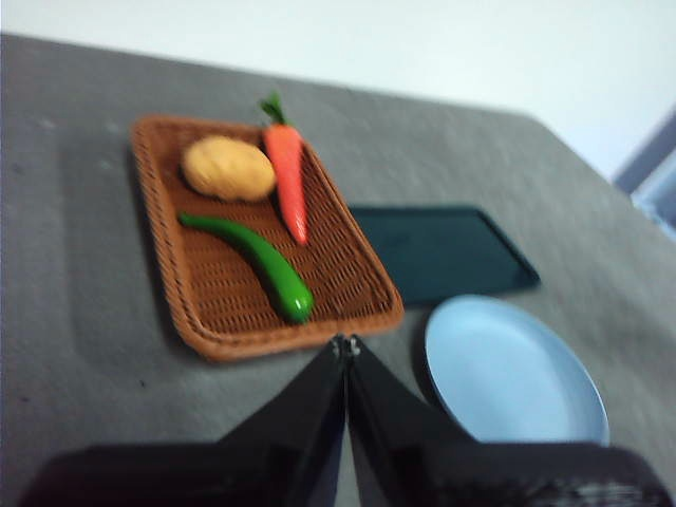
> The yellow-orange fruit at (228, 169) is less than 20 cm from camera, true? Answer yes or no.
no
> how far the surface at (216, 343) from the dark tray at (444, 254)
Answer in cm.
36.2 cm
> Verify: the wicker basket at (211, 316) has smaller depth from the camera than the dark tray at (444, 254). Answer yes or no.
yes
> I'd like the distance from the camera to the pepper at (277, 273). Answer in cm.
42.4 cm
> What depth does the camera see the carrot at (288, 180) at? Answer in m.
0.512 m
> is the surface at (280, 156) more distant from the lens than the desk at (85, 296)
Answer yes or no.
yes
